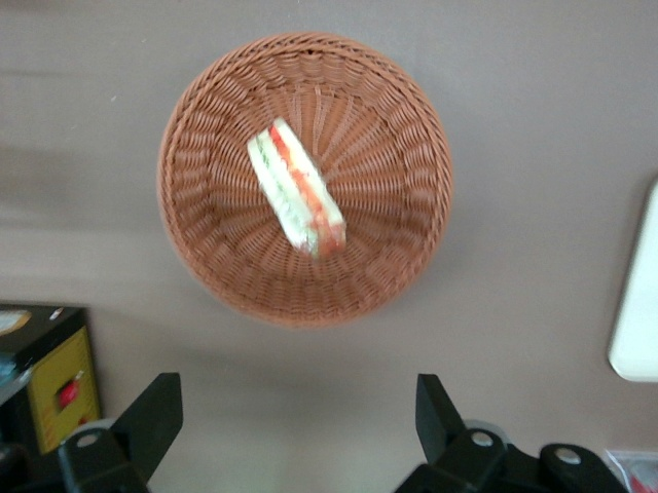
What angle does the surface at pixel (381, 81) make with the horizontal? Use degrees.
57
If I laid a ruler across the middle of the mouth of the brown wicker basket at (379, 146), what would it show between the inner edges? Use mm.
275
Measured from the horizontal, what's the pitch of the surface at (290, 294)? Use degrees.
63
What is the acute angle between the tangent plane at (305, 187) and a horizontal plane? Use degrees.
49
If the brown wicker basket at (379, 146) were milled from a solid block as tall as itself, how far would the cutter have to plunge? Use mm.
46
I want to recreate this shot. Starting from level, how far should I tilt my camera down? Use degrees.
74
